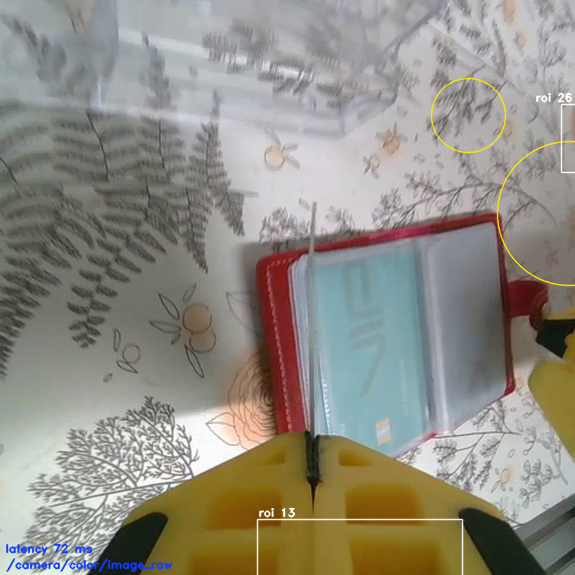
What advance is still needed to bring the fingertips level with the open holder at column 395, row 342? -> Roughly 4.1 inches
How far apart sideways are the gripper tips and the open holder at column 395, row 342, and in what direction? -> Right by 1.5 inches
